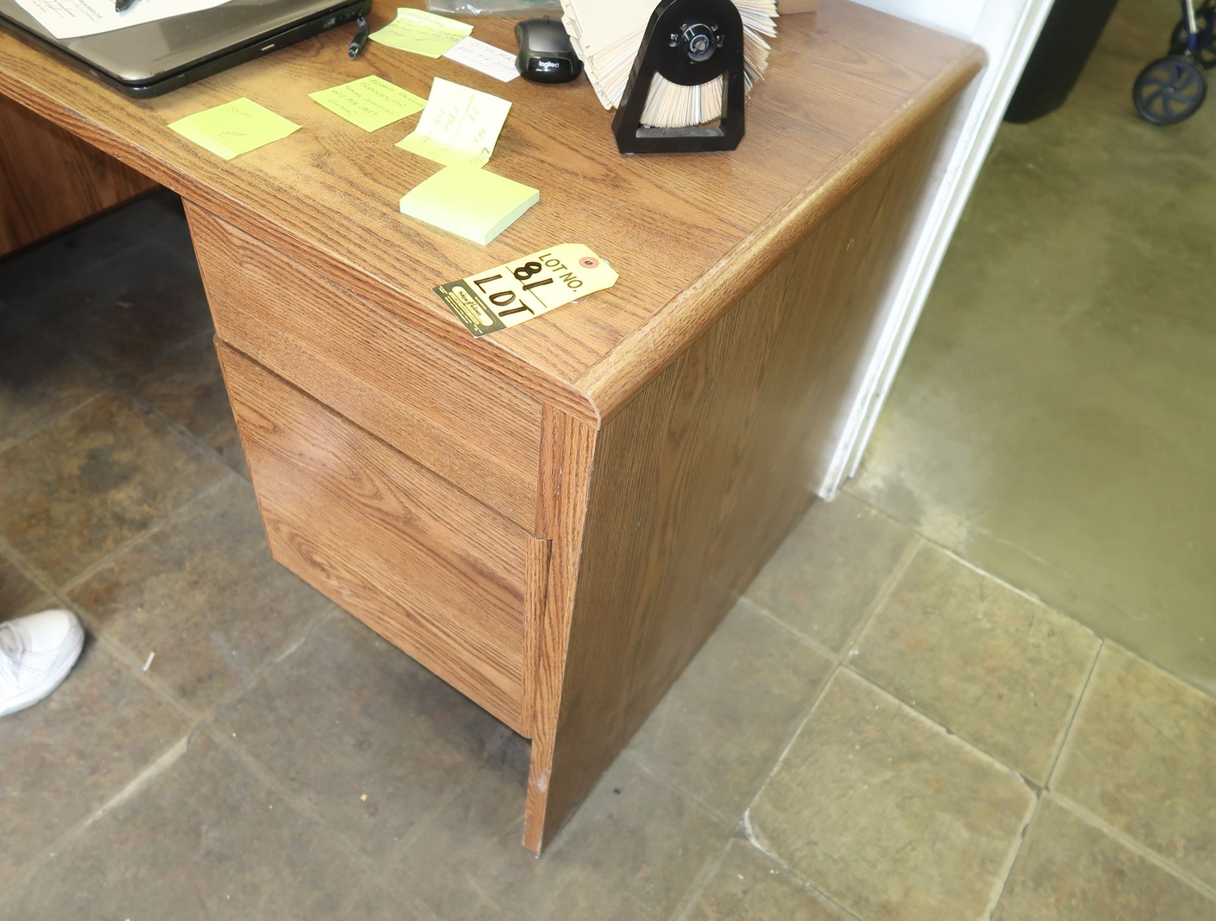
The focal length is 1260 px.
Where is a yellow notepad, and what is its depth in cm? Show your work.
Position in the image: (468, 202)
Endpoints: (401, 200), (535, 203)
Apparent span = √((535 - 401)² + (203 - 200)²) = 134 px
Real span ≈ 10.2 cm
Distance from the camera = focal length × real span / apparent span = 1260 × 10.2 / 134 = 95.9 cm
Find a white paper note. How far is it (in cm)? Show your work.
Position in the image: (457, 125)
Endpoints: (400, 147), (510, 105)
Apparent span = √((510 - 400)² + (147 - 105)²) = 118 px
Real span ≈ 9.7 cm
Distance from the camera = focal length × real span / apparent span = 1260 × 9.7 / 118 = 103.6 cm
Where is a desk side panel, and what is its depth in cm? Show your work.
Position in the image: (708, 483)
Endpoints: (525, 841), (933, 118)
Apparent span = √((933 - 525)² + (841 - 118)²) = 830 px
Real span ≈ 76.8 cm
Distance from the camera = focal length × real span / apparent span = 1260 × 76.8 / 830 = 116.6 cm
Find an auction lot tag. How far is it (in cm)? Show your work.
Position in the image: (525, 287)
Endpoints: (450, 309), (608, 265)
Apparent span = √((608 - 450)² + (309 - 265)²) = 164 px
Real span ≈ 11.8 cm
Distance from the camera = focal length × real span / apparent span = 1260 × 11.8 / 164 = 90.7 cm
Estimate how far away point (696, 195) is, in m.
1.011
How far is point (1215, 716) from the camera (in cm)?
152.0
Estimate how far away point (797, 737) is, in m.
1.441
